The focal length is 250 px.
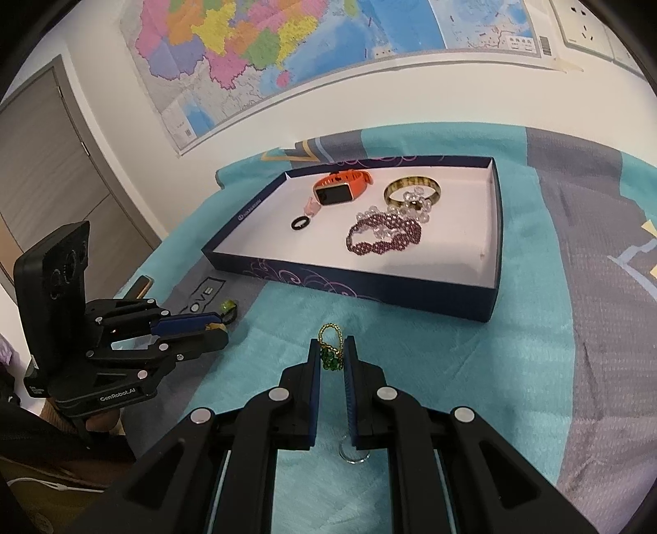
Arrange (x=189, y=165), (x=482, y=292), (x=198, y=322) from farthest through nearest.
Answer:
(x=189, y=165)
(x=198, y=322)
(x=482, y=292)

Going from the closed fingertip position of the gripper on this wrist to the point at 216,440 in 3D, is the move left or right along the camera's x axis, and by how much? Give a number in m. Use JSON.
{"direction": "left", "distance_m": 0.038}

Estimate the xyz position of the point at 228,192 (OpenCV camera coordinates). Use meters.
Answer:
(-0.234, -0.211, 0.522)

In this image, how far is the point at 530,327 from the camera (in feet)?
0.38

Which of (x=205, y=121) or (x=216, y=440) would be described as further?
(x=205, y=121)

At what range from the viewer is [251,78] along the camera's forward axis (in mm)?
347

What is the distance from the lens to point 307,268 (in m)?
0.18

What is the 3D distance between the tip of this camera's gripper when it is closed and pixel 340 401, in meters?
0.03

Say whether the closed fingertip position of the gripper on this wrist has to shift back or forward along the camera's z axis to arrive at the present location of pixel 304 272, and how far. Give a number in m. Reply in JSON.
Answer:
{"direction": "forward", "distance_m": 0.061}

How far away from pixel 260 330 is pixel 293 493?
0.13 meters

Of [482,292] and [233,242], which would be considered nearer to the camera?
[482,292]

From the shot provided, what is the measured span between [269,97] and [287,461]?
53.3cm

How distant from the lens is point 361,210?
260 mm

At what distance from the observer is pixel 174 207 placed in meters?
0.94

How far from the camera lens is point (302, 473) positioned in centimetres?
11.1

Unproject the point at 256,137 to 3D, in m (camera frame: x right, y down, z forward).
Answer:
(-0.162, -0.322, 0.467)

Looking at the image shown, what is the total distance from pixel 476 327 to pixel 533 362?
44 mm

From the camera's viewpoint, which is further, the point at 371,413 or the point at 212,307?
the point at 212,307

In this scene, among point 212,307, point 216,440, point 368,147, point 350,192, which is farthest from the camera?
point 368,147

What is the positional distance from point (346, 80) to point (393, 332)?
1.233 feet

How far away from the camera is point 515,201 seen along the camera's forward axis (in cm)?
18.8

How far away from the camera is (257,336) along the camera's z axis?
0.20 meters

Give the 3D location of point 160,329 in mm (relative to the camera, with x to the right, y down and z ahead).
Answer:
(-132, 35, 163)

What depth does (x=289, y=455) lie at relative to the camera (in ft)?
0.40

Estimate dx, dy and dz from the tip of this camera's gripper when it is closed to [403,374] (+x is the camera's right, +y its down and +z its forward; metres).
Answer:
(0.041, 0.015, 0.005)

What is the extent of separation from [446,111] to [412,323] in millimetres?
313

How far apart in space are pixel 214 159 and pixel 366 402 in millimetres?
717
